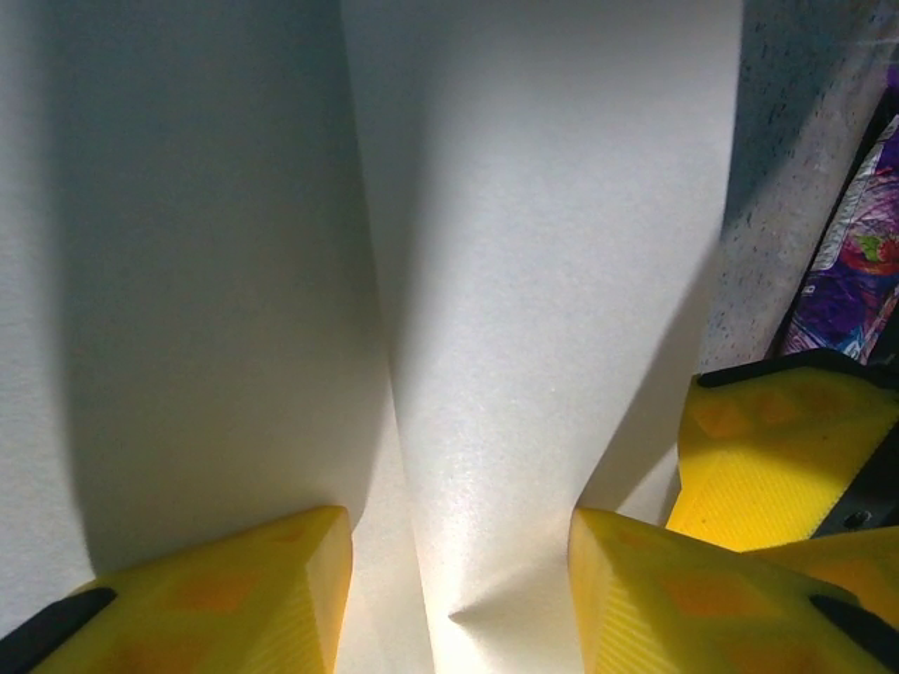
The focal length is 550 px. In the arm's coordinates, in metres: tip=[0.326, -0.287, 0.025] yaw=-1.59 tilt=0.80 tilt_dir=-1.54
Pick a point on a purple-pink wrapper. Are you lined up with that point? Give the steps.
Purple-pink wrapper: pixel (857, 267)
Where the gripper would land, going straight down: (421, 510)
Gap right in the image ~ 0.242 m
Gap up in the image ~ -0.004 m
Image right, in the arm's axes = (cos(yaw), sin(yaw)) = (cos(-1.59), sin(-1.59)) = (-0.019, -1.000)
Image up, in the arm's axes = (-sin(yaw), cos(yaw)) = (1.000, -0.019)
Move = gap right * image right + gap up * image up = 0.242 * (-0.019, -1.000) + (-0.004) * (1.000, -0.019) = (-0.009, -0.242) m
Target = tip + move = (0.326, -0.287) + (-0.009, -0.242) = (0.317, -0.529) m
Length of the move = sqrt((-0.009)**2 + (-0.242)**2) = 0.242 m
Lined up (within 0.02 m)? 0.242 >= 0.02, so no
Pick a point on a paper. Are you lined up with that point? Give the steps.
Paper: pixel (549, 209)
Where the gripper would land, going straight down: (421, 510)
Gap right in the image ~ 0.021 m
Gap up in the image ~ 0.052 m
Image right, in the arm's axes = (cos(yaw), sin(yaw)) = (cos(-1.59), sin(-1.59)) = (-0.019, -1.000)
Image up, in the arm's axes = (-sin(yaw), cos(yaw)) = (1.000, -0.019)
Move = gap right * image right + gap up * image up = 0.021 * (-0.019, -1.000) + 0.052 * (1.000, -0.019) = (0.052, -0.022) m
Target = tip + move = (0.326, -0.287) + (0.052, -0.022) = (0.378, -0.309) m
Length of the move = sqrt(0.052**2 + (-0.022)**2) = 0.056 m
Lined up (within 0.02 m)? 0.056 >= 0.02, so no
